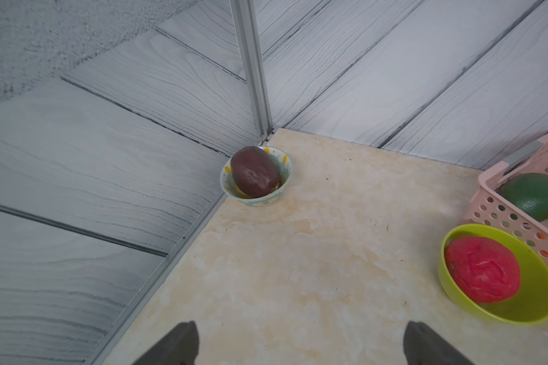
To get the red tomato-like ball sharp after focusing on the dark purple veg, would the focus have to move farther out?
no
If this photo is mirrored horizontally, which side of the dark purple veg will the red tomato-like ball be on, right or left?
left
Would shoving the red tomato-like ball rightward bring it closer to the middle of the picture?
no
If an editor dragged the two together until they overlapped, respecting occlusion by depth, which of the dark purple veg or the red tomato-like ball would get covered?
the dark purple veg
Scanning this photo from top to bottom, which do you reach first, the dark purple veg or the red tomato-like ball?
the dark purple veg
